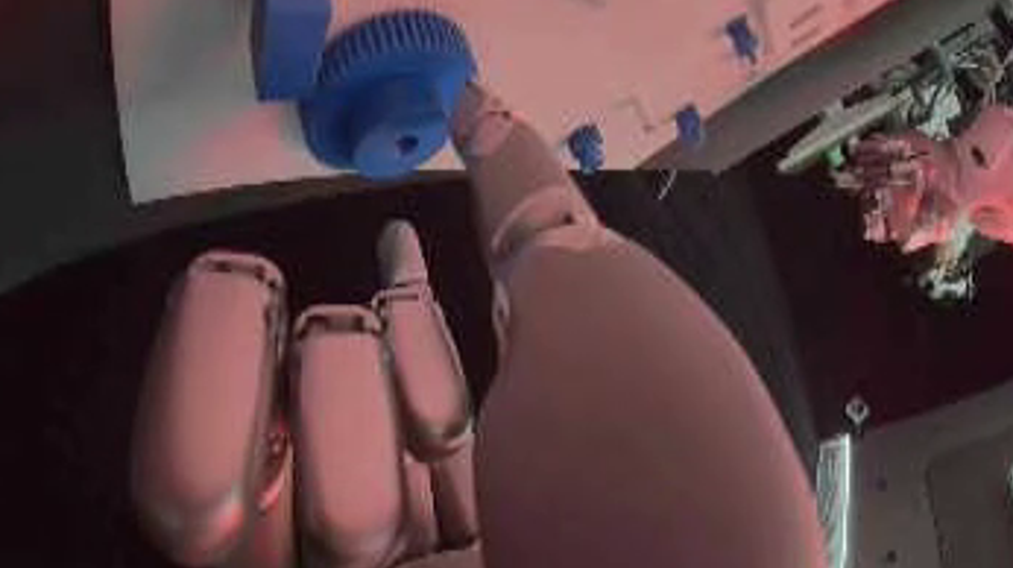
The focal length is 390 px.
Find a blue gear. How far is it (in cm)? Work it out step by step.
Position in the image: (387, 89)
Endpoints: (354, 169), (417, 11)
Size in pixels = sqrt((417 - 354)^2 + (169 - 11)^2) = 170 px
True size ≈ 4.4 cm
Depth = focal length * true size / size in pixels = 390 * 4.4 / 170 = 10.1 cm
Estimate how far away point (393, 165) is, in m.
0.130
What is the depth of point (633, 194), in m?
1.033
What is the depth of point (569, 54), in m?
0.152
